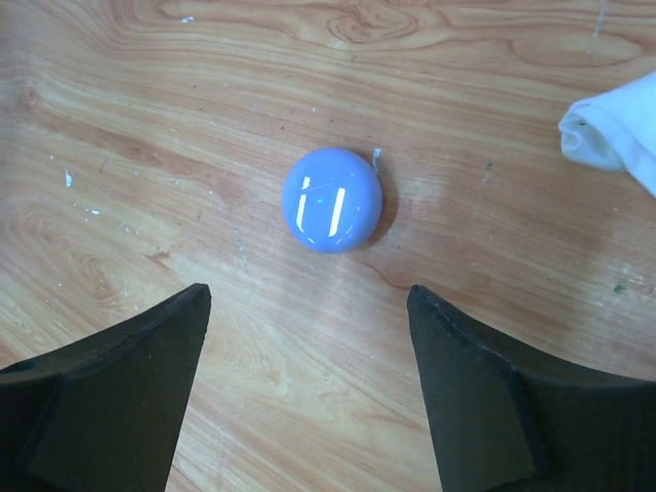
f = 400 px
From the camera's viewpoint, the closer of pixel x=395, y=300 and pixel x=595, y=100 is pixel x=595, y=100.
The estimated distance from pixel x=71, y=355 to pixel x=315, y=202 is 0.118m.
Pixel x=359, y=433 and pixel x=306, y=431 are 0.032m apart.
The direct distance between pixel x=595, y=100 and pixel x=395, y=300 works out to 0.110m.
